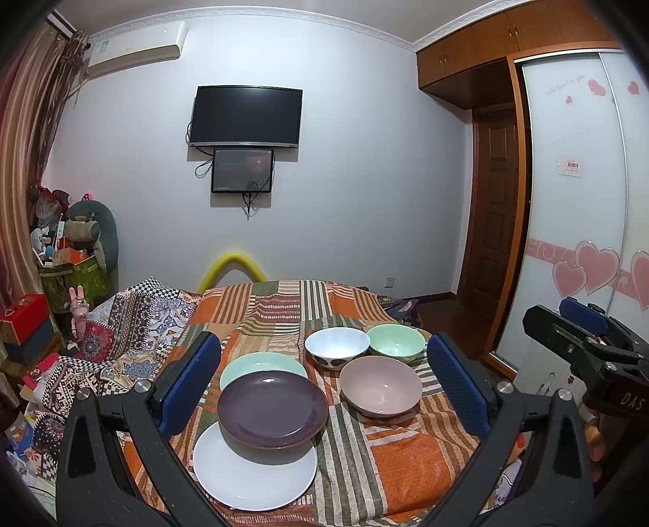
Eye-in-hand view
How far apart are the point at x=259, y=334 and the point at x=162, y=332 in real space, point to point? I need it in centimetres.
40.1
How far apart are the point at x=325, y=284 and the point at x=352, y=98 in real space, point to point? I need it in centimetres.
145.4
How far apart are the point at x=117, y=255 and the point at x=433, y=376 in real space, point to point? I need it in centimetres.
183.0
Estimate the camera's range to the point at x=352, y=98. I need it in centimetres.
158.0
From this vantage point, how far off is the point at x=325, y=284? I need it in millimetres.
1024
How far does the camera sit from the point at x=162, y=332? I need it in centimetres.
73.2
